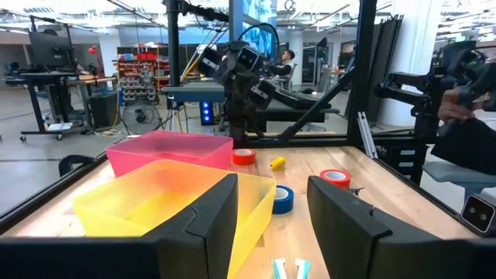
Q: how far sideways is the yellow bin near <155, 203> from the tool tip
A: 187 mm left
Q: How far must you still advance to be level with the yellow bin near <155, 203>?
A: 300 mm
Q: What vertical correction in the tool frame aligns the tool tip with the yellow bin near <155, 203>?
A: 210 mm down
